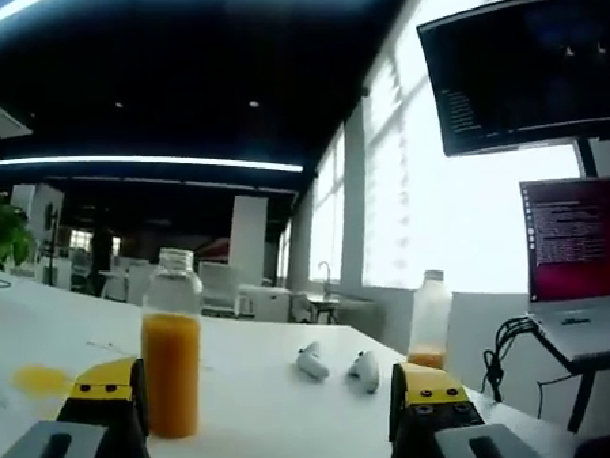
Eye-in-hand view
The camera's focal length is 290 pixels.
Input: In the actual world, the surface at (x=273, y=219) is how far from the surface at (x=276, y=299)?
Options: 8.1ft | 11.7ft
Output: 8.1ft
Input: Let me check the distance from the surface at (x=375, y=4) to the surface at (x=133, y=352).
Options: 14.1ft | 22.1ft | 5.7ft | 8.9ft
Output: 8.9ft
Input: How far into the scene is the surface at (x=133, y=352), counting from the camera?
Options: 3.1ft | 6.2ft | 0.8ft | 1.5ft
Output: 1.5ft
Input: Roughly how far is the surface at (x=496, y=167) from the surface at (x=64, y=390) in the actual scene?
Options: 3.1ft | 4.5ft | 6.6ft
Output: 4.5ft
